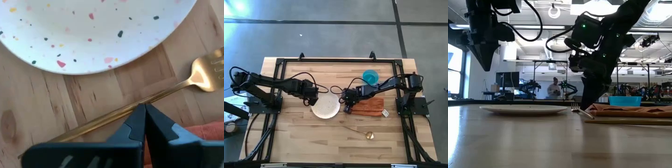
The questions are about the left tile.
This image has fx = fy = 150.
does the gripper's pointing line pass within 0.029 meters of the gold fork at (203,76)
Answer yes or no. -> no
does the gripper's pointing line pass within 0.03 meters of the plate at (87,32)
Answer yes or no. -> no
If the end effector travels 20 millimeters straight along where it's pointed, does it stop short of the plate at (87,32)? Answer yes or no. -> yes
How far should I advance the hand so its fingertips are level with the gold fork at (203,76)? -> about 1.2 centimeters
